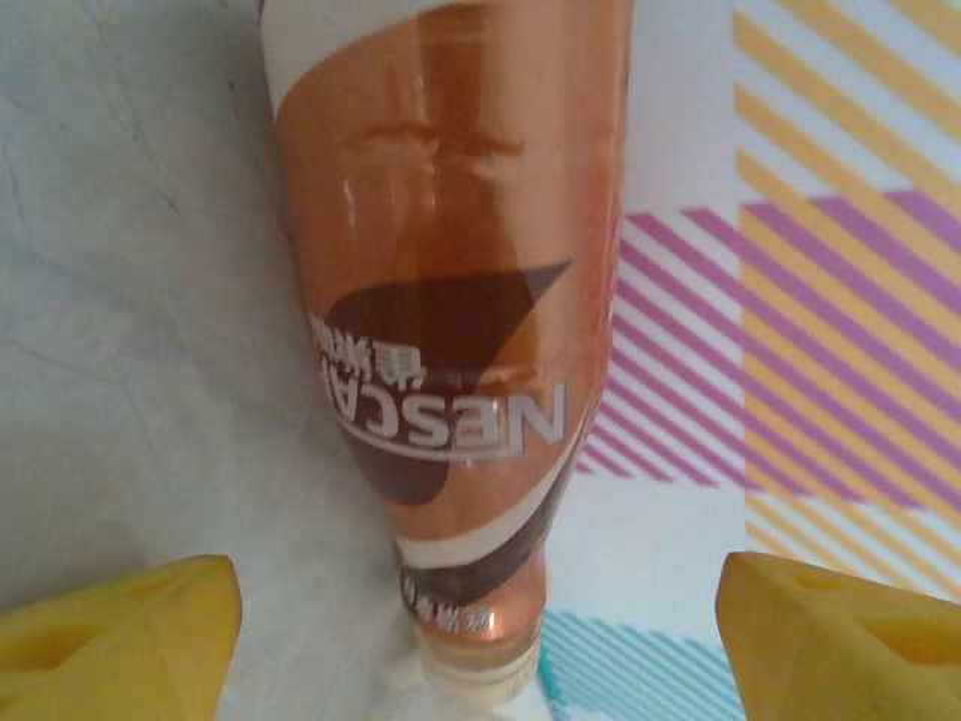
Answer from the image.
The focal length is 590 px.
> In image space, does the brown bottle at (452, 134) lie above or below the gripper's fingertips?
Above
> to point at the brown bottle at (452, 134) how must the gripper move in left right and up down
Left by 3 mm / up by 66 mm
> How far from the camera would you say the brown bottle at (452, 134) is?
74 mm
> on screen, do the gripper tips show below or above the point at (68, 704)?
Above
